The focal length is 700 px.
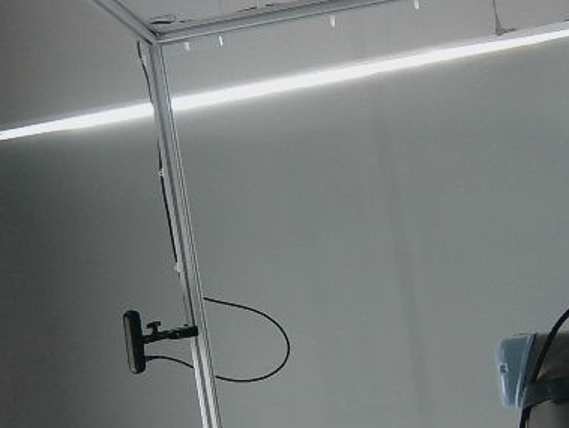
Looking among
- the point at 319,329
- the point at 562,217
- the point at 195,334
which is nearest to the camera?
the point at 195,334

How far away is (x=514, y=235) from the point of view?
2.073 meters

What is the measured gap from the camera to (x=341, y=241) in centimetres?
219.0

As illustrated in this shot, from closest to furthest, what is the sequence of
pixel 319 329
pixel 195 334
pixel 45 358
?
pixel 195 334 < pixel 319 329 < pixel 45 358

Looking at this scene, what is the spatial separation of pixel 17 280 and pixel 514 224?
1604mm

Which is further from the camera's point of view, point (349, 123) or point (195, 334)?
point (349, 123)

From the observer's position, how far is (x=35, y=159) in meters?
2.375

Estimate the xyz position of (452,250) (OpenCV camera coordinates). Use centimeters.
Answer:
(51.7, 11.0, 211.1)

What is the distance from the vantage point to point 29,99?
239.7cm

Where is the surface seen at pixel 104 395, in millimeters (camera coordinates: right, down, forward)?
(-577, 586, 2294)

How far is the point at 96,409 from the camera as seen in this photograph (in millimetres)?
2295

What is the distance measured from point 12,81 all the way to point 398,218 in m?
1.339

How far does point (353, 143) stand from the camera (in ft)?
7.225

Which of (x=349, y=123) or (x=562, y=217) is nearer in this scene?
(x=562, y=217)

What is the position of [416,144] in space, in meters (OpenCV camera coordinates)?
(0.410, -0.215, 2.157)

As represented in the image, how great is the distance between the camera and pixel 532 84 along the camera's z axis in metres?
2.094

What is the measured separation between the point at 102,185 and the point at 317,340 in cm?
85.0

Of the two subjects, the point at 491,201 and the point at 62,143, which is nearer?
the point at 491,201

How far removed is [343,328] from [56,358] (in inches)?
36.94

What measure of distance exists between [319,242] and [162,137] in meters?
0.862

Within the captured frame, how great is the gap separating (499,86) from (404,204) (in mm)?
464

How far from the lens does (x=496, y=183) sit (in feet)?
6.873

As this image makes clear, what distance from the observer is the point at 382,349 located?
83.88 inches
